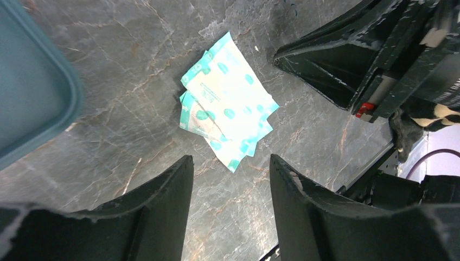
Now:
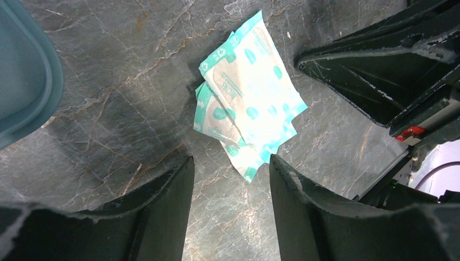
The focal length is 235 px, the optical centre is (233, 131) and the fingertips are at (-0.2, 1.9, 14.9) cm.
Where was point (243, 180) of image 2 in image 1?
[228, 171]
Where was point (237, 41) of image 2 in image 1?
[211, 57]
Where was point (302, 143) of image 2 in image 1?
[280, 138]
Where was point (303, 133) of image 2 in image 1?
[280, 129]
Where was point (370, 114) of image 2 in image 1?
[333, 100]
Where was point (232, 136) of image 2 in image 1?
[213, 133]
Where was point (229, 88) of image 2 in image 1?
[207, 94]
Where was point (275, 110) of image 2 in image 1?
[250, 110]
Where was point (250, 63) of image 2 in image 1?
[223, 74]
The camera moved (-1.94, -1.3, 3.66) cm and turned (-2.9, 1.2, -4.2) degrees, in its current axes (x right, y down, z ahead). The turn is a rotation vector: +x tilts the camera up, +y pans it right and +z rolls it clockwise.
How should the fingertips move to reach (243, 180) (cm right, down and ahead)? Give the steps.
Same point in image 1: (228, 171)
Lens distortion: small
With the camera's turn undone = (228, 171) rotated by (2.9, -1.2, 4.2) degrees = (221, 158)
Disparity in x = 221 - 243 = -22 px
Pixels from centre = 221 - 233 = -12 px
Depth = (focal length * move right - pixels from centre * move ahead) / disparity = (235 * (-1.94) - (-12) * 3.66) / (-22) = (-455.9 - (-43.92)) / (-22) = -411.98 / (-22) = 18.7 cm
Right of the camera = (x - centre x) * depth / focal length = (243 - 233) * 18.7 / 235 = 0.8 cm
Down from the camera = (y - centre y) * depth / focal length = (180 - 131) * 18.7 / 235 = 3.9 cm
Offset = (right, down, depth) - fingertips = (0.8, 3.9, 18.7) - (-0.2, 1.9, 14.9) = (1.0, 2.0, 3.8) cm
Between the fingers? no
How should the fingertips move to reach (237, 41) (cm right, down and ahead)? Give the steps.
Same point in image 1: (211, 57)
Lens distortion: small
With the camera's turn undone = (211, 57) rotated by (2.9, -1.2, 4.2) degrees = (212, 42)
Disparity in x = 212 - 237 = -25 px
Pixels from centre = 212 - 233 = -21 px
Depth = (focal length * move right - pixels from centre * move ahead) / disparity = (235 * (-1.94) - (-21) * 3.66) / (-25) = (-455.9 - (-76.86)) / (-25) = -379.04 / (-25) = 15.2 cm
Right of the camera = (x - centre x) * depth / focal length = (237 - 233) * 15.2 / 235 = 0.3 cm
Down from the camera = (y - centre y) * depth / focal length = (41 - 131) * 15.2 / 235 = -5.8 cm
Offset = (right, down, depth) - fingertips = (0.3, -5.8, 15.2) - (-0.2, 1.9, 14.9) = (0.5, -7.7, 0.3) cm
Between the fingers? no
